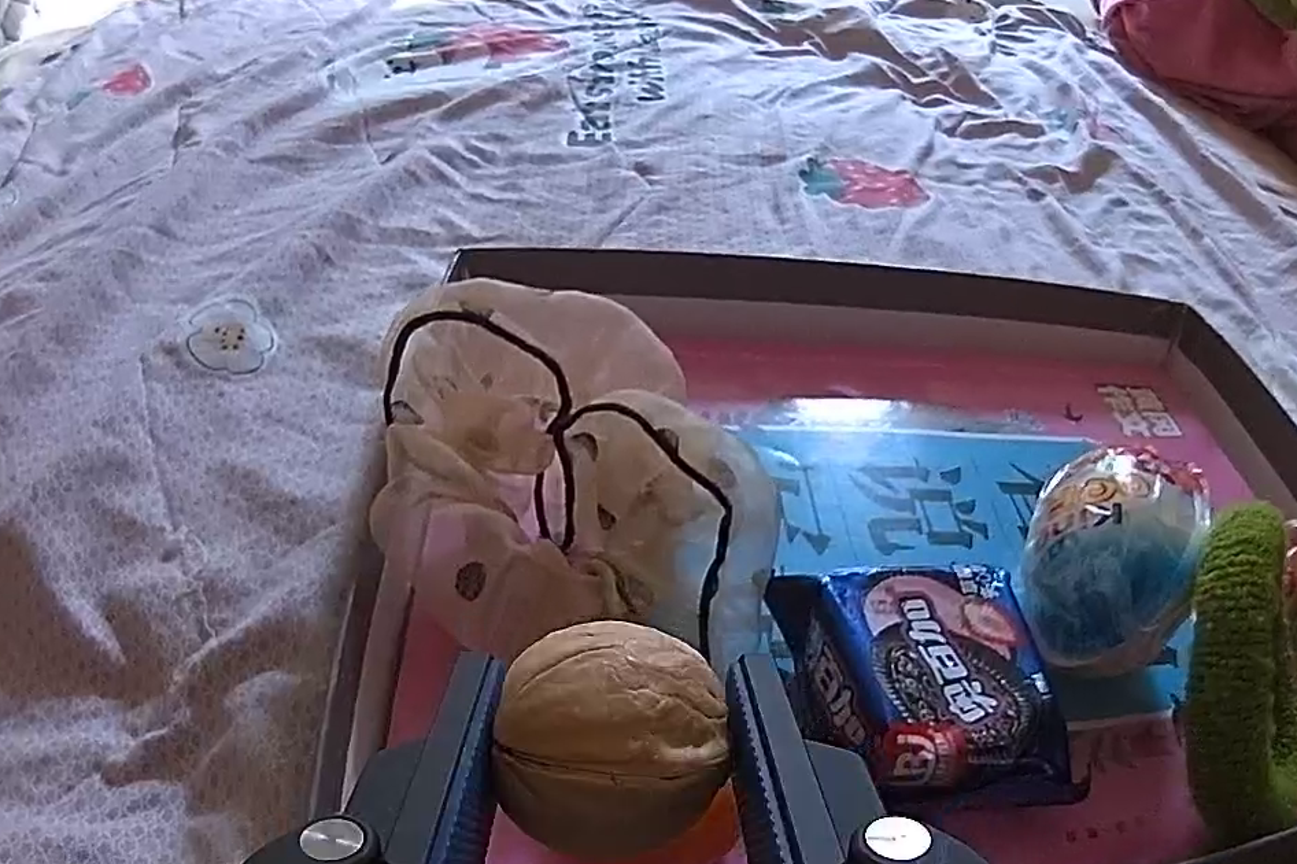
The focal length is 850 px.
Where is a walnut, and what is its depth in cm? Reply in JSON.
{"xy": [612, 734], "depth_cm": 9.9}
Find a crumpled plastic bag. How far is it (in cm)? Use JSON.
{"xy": [529, 453], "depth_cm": 19.3}
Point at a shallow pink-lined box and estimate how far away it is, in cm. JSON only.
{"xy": [831, 281], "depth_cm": 29.8}
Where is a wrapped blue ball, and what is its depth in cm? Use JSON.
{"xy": [1119, 562], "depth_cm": 16.8}
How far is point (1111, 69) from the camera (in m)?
0.627
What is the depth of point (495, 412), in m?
0.195
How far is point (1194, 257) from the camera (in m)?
0.410
